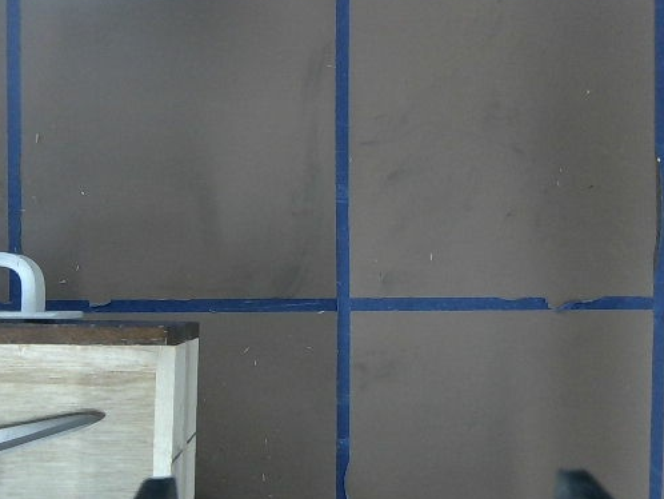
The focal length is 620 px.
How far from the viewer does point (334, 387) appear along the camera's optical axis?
465 mm

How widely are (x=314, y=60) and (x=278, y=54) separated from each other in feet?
0.089

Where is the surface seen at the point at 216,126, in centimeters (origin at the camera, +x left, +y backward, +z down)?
(8.6, -45.9, -9.1)

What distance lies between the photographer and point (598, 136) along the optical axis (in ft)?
1.538

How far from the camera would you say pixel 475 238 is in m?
0.467

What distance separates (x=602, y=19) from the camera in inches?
18.41

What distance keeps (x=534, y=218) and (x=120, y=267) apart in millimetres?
311

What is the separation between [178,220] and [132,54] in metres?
0.127

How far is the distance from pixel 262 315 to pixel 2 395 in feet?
0.601

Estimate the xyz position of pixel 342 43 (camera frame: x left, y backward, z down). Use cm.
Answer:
(-0.7, -46.1, -15.2)

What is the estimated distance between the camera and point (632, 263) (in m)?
0.471

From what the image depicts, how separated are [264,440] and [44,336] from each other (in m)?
0.229

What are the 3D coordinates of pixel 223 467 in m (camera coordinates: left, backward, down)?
(0.082, -0.463, 0.165)

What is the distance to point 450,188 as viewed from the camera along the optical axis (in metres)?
0.466

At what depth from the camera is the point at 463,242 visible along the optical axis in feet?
1.531

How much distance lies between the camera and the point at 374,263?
0.465 meters

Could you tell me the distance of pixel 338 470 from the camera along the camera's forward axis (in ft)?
1.527

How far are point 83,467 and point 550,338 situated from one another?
0.335 metres
